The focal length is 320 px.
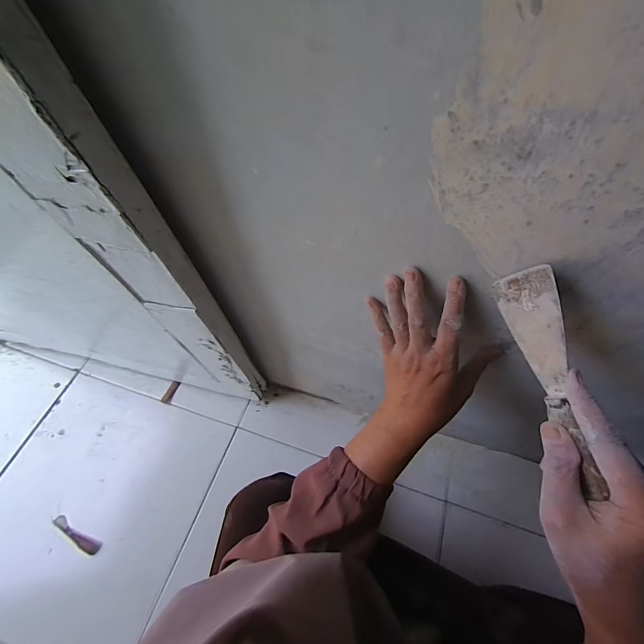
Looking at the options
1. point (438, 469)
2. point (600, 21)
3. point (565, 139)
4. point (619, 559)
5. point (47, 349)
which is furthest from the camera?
point (47, 349)

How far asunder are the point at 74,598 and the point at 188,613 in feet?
1.557

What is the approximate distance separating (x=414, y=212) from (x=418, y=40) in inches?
3.63

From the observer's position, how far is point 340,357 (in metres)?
0.459

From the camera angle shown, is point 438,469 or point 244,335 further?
point 438,469

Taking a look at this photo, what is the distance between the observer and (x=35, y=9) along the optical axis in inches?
6.47

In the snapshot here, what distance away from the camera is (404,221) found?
0.224 m

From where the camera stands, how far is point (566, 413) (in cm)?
21.1

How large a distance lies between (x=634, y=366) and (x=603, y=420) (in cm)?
13.0

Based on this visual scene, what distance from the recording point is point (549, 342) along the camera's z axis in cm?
21.8

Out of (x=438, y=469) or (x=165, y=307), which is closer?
(x=165, y=307)

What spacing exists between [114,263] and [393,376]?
11.81 inches

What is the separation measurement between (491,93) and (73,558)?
2.627 ft

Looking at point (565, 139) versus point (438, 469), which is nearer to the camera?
point (565, 139)

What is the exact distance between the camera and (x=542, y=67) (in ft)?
0.445

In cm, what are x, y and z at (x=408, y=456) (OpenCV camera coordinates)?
(8.5, 13.2, 31.2)

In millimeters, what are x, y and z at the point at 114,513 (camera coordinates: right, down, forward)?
(-377, 347, 576)

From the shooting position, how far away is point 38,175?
0.223 metres

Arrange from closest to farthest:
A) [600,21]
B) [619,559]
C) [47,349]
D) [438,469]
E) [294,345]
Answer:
1. [600,21]
2. [619,559]
3. [294,345]
4. [438,469]
5. [47,349]

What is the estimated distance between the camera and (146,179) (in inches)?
9.97

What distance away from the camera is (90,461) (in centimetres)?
61.6

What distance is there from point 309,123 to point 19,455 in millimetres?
822

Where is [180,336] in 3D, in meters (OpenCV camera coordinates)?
(-0.192, 0.019, 0.431)
